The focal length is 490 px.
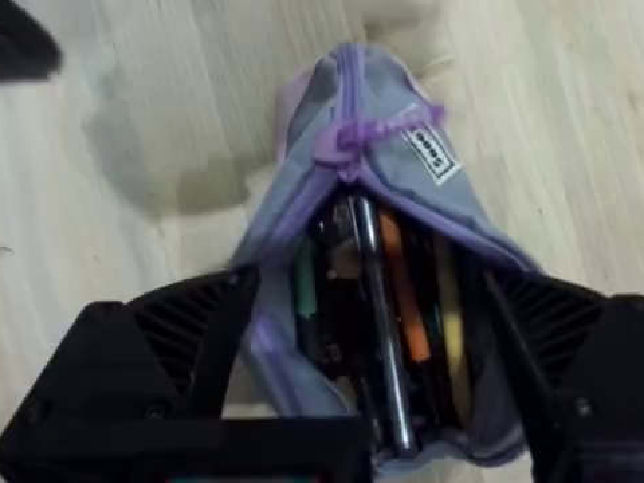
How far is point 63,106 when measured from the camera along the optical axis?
0.281 m

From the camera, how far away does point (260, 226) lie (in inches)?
8.21

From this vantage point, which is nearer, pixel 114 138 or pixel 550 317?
pixel 550 317

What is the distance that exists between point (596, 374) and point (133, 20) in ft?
0.932

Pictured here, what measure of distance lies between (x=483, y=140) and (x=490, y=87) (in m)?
0.031

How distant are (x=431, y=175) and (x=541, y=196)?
4.40 inches

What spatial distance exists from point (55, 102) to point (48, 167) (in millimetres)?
36

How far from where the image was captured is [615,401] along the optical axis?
110mm

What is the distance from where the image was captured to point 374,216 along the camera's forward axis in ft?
0.723

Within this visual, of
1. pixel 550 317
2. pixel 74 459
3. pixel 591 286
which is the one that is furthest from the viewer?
pixel 591 286

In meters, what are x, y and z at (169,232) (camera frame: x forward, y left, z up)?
(0.280, 0.084, 0.005)

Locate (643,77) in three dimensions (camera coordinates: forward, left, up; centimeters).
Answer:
(27.7, -19.2, 9.8)

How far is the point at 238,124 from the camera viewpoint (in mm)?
280

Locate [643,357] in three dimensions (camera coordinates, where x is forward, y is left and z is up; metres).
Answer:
(0.120, -0.082, -0.030)

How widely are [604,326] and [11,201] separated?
0.292 meters

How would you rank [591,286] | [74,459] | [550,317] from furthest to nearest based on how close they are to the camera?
1. [591,286]
2. [550,317]
3. [74,459]

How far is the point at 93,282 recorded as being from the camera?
0.922ft

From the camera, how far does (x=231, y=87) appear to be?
280 mm

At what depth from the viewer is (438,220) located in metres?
0.196

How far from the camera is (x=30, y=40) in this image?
0.095 meters

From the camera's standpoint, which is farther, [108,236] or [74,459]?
[108,236]

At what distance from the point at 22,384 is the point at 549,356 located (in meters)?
0.274

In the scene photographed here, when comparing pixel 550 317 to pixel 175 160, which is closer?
pixel 550 317
